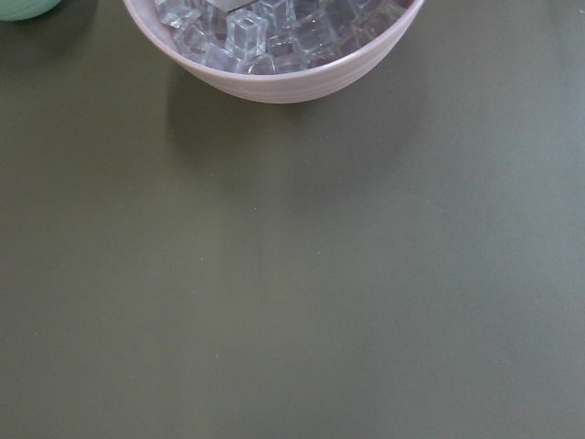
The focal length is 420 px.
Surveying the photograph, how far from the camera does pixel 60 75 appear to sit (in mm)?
357

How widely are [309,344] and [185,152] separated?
0.17 meters

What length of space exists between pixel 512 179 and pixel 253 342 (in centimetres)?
21.4

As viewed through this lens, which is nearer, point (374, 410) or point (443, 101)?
point (374, 410)

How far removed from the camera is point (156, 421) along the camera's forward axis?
0.29m

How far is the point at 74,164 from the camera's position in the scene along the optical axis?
1.112 feet

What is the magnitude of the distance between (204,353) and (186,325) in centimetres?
2.4

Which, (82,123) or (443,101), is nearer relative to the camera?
(443,101)

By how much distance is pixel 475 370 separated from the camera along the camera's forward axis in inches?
10.82

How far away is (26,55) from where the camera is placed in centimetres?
36.5

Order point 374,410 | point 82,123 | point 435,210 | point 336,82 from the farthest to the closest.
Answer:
point 82,123 → point 435,210 → point 374,410 → point 336,82

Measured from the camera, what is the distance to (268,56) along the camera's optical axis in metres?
0.28

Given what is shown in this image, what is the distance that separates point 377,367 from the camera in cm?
28.3

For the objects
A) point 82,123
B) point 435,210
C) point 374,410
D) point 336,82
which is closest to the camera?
point 336,82

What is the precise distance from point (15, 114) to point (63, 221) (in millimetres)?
108

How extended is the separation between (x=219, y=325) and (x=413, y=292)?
137 millimetres

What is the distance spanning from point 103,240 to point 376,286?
0.679 ft

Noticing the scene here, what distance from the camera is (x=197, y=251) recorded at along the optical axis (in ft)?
1.03

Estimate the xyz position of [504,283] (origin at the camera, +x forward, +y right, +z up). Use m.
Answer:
(0.283, 0.141, -0.044)

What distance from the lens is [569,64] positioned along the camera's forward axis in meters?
0.31

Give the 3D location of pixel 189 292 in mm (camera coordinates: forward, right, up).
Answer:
(308, -76, -54)

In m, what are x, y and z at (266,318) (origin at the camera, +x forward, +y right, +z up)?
(0.298, -0.019, -0.071)
